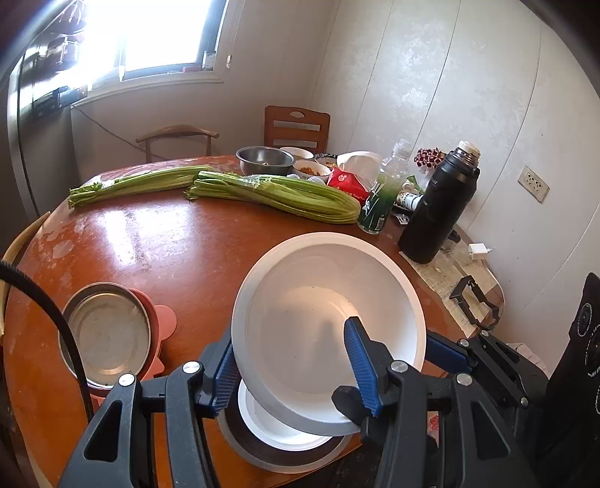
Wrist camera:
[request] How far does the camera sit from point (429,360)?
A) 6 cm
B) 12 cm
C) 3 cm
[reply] B) 12 cm
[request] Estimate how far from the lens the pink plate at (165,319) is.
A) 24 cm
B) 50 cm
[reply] A) 24 cm
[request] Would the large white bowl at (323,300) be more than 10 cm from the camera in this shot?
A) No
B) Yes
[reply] B) Yes
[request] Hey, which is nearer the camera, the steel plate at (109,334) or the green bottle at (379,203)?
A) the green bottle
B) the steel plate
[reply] B) the steel plate
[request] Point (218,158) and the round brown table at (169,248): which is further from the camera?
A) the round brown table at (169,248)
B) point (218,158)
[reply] B) point (218,158)
